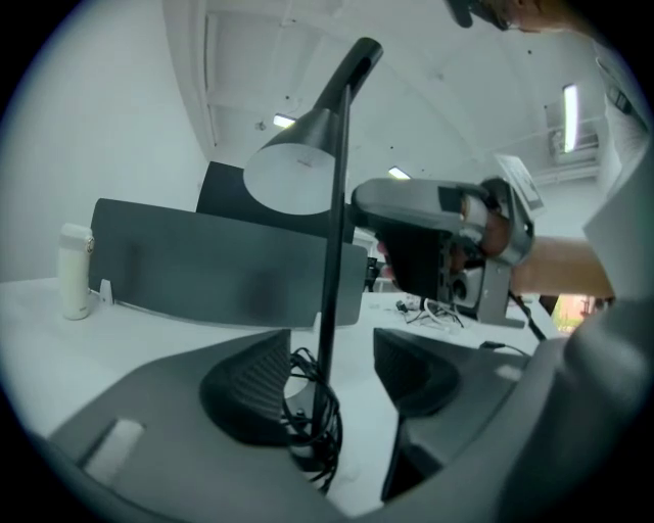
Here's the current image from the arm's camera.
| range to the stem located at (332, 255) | 4.3 inches |
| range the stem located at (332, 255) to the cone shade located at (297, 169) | 5.1 inches |
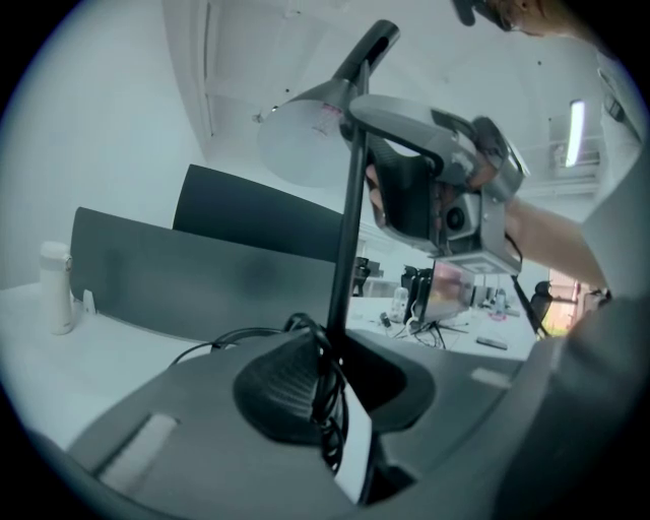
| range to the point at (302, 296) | 15.1 inches |
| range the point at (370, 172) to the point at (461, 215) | 3.3 inches |
